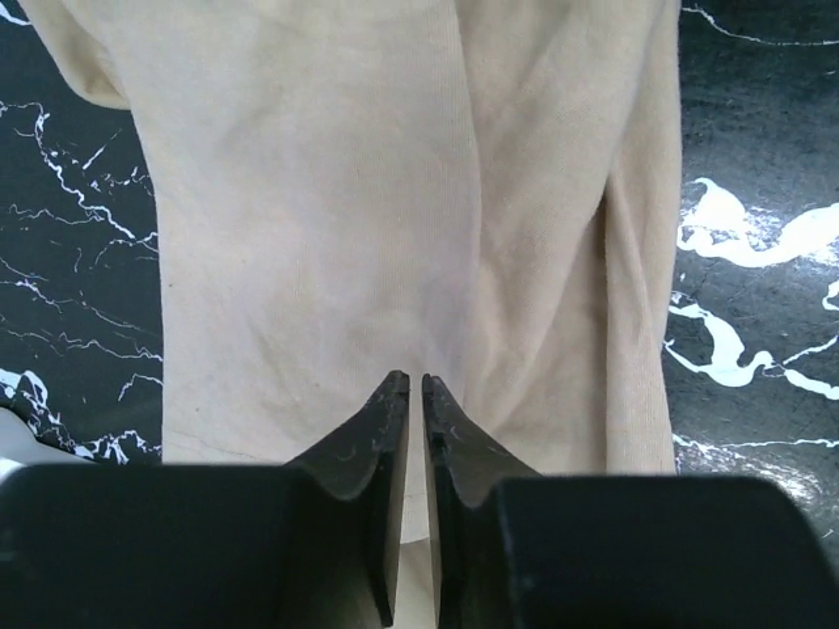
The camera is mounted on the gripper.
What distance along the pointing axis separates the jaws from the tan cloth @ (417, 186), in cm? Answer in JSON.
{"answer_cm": 6.1}

